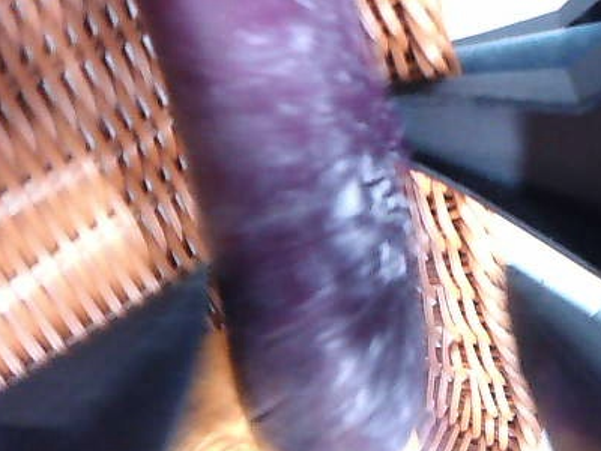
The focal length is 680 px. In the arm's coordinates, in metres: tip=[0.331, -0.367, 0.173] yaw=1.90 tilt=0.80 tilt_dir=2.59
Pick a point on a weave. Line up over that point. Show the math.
Weave: pixel (154, 176)
Going straight down, the gripper lands at: (356, 282)
Error right in the picture ≈ -0.008 m
Error up in the picture ≈ 0.026 m
Picture right, in the arm's axes = (cos(yaw), sin(yaw)) = (cos(1.90), sin(1.90)) = (-0.323, 0.946)
Picture up, in the arm's axes = (-sin(yaw), cos(yaw)) = (-0.946, -0.323)
Move = error right * picture right + error up * picture up = -0.008 * (-0.323, 0.946) + 0.026 * (-0.946, -0.323) = (-0.022, -0.016) m
Target = tip + move = (0.331, -0.367) + (-0.022, -0.016) = (0.309, -0.383) m
Distance to move = sqrt((-0.022)^2 + (-0.016)^2) = 0.027 m
Already lined up (within 0.02 m)? 0.027 >= 0.02, so no
